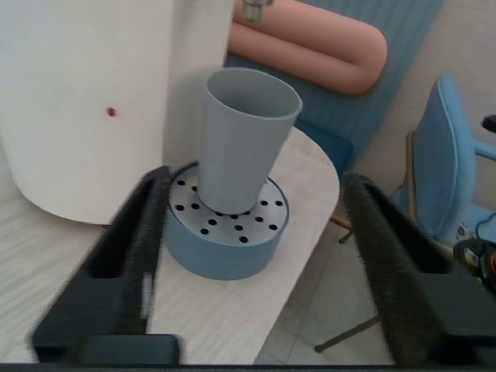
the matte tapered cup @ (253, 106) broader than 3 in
No
